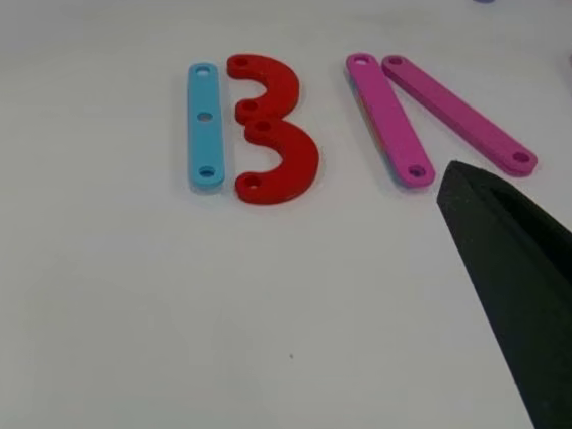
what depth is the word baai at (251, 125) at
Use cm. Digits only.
39.5
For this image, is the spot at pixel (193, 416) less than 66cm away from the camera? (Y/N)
Y
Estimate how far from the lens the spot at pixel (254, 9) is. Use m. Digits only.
0.500
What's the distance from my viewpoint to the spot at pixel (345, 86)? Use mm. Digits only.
438
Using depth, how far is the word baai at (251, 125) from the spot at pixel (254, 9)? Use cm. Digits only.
14.7
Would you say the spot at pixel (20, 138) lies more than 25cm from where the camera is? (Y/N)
Y
